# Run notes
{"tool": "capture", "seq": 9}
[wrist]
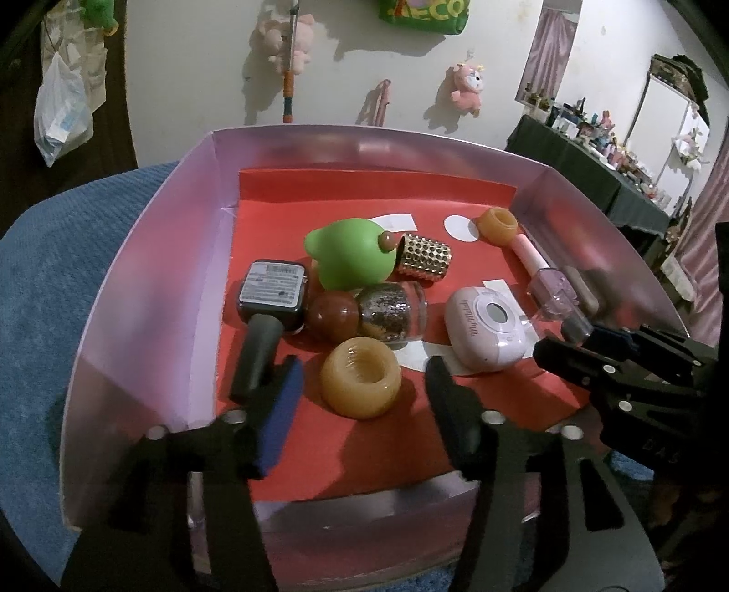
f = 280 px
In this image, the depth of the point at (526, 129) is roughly 42.4 inches.
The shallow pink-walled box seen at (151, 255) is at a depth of 3.6 inches.
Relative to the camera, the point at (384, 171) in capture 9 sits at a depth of 8.2 inches.
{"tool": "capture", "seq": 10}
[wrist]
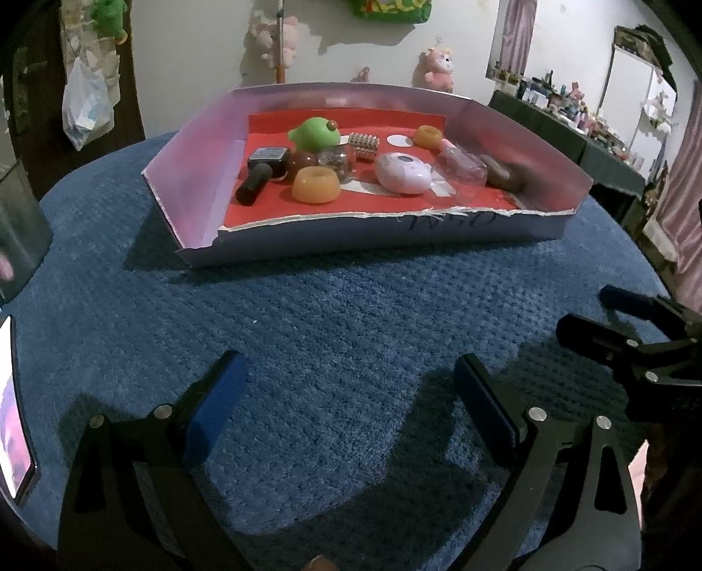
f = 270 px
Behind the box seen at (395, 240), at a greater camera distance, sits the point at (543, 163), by 1.7 inches.
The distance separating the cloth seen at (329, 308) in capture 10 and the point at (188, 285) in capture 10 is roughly 3.3 inches.
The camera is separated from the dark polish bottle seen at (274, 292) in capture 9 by 5.1 inches.
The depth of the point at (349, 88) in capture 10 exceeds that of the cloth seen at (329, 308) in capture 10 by 4.9 inches.
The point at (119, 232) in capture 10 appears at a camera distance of 6.6 inches.
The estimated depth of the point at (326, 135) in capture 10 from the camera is 8.1 inches.
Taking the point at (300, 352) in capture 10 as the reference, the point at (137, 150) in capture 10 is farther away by 6.8 inches.
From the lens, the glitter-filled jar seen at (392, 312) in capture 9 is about 5.1 inches away.
